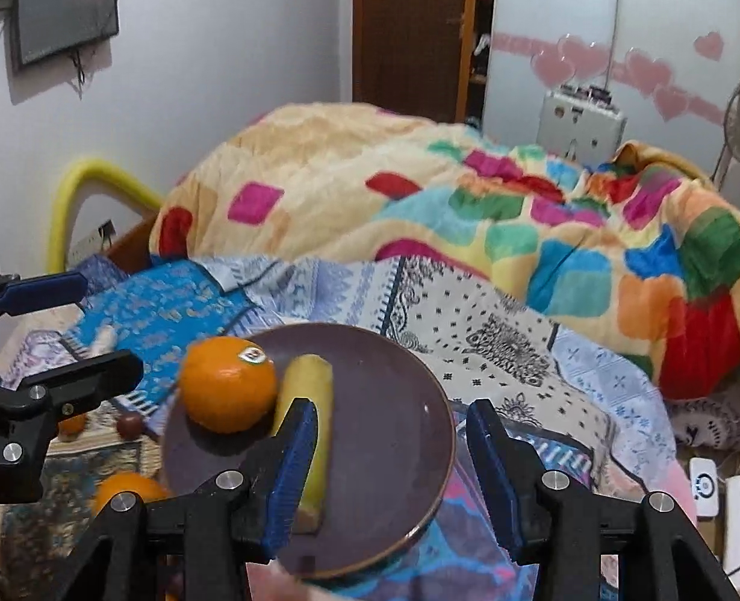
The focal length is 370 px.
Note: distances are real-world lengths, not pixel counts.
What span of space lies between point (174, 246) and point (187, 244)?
1.40 inches

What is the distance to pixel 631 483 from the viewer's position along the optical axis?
31.2 cm

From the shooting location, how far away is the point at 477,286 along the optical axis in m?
0.42

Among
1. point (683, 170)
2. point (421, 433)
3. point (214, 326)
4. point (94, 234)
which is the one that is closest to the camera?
point (421, 433)

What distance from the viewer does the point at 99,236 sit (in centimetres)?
111.3

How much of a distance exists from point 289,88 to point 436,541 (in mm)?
2333

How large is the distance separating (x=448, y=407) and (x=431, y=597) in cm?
12.3

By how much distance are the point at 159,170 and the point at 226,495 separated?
5.255 ft

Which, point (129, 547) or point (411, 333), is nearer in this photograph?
point (129, 547)

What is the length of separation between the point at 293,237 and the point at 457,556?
46.0cm

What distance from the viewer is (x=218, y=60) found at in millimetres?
1369

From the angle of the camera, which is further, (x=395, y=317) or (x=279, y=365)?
(x=395, y=317)

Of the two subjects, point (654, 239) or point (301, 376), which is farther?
point (654, 239)

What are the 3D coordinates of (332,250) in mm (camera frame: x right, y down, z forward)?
(-49, -66, 489)

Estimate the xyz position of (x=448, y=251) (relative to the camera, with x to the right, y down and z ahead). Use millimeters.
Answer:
(97, -61, 454)

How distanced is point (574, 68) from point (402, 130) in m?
1.28

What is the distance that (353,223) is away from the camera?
21.12 inches

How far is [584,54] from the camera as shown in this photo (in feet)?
4.25

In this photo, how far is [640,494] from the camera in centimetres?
30.8

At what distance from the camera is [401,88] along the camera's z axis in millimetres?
2330

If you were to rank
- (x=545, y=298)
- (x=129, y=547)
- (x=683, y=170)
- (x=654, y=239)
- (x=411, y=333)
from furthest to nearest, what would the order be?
1. (x=683, y=170)
2. (x=654, y=239)
3. (x=545, y=298)
4. (x=411, y=333)
5. (x=129, y=547)

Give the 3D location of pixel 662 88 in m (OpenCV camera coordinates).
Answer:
(1.408, -1.079, 1.174)

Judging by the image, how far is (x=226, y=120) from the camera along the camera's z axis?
1582 millimetres
